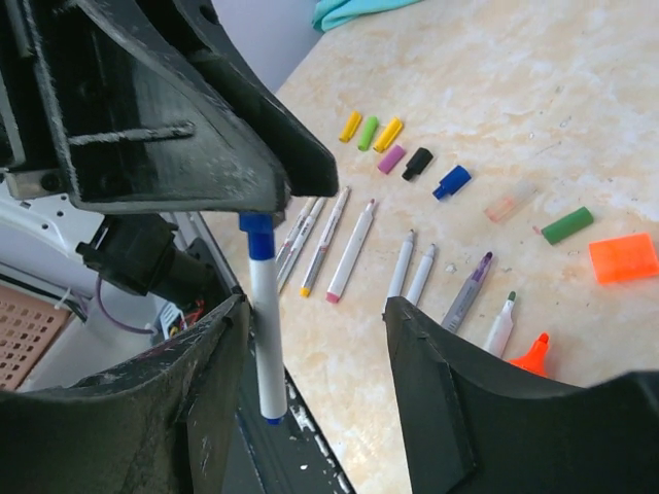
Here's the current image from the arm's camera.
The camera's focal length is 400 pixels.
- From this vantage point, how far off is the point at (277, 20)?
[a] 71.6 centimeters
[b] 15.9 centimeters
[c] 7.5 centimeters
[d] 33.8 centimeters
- a
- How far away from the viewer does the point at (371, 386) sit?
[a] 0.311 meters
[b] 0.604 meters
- a
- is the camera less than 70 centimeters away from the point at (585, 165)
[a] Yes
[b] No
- a
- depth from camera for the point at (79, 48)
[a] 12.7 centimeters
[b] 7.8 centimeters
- a
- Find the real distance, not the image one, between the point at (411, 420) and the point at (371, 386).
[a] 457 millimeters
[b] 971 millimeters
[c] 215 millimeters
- c
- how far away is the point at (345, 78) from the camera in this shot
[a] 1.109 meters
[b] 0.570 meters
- b
